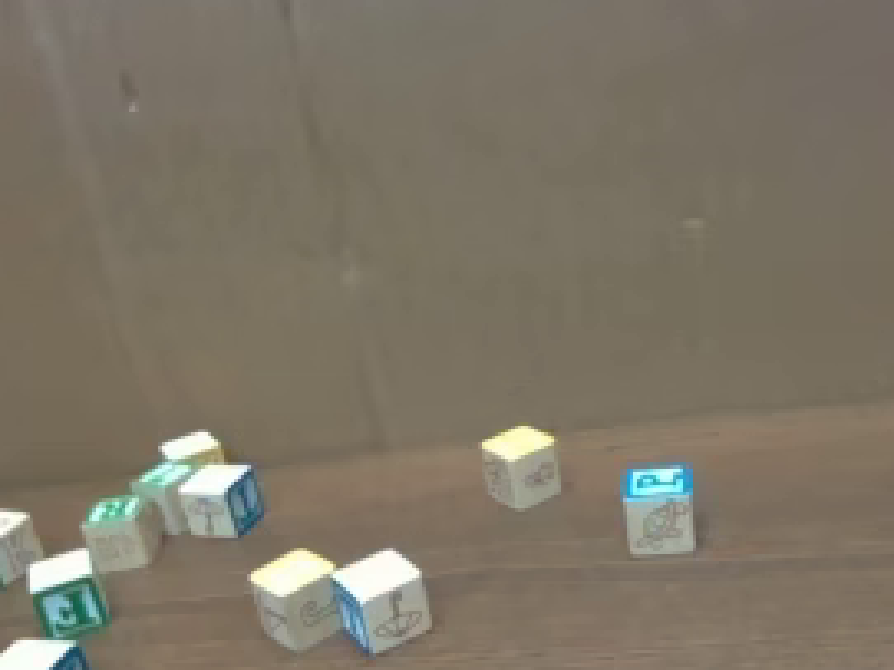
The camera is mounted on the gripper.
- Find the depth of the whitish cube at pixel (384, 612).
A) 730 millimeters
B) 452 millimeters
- B
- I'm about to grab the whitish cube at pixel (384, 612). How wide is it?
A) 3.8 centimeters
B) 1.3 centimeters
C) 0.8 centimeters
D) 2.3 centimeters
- A
